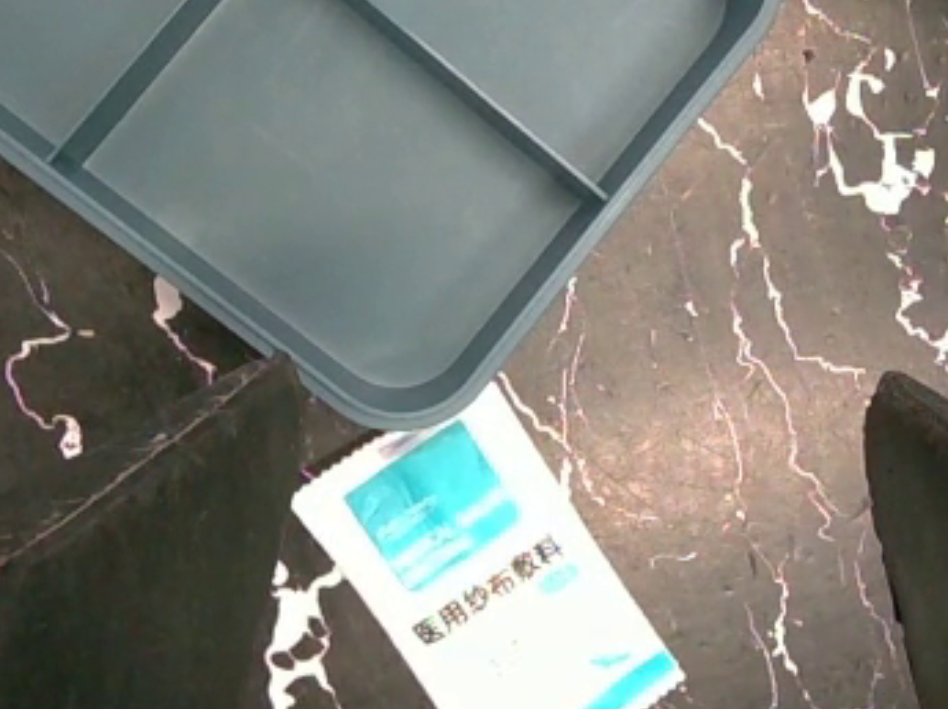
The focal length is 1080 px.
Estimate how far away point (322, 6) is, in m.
0.268
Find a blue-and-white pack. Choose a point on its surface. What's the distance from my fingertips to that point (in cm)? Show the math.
Where the fingertips would meet: at (577, 398), depth ≈ 14.9 cm
Blue-and-white pack: at (454, 529), depth ≈ 27.9 cm
Forward = object depth - fingertip depth = 27.9 - 14.9 = 13.0 cm
Right of the fingertips ≈ -3.3 cm
Down from the fingertips ≈ 5.1 cm
Straight-line distance = sqrt(forward^2 + right^2 + down^2) = sqrt(13.0^2 + (-3.3)^2 + 5.1^2) = 14.3 cm
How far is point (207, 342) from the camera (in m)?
0.268
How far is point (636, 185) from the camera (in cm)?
25.9
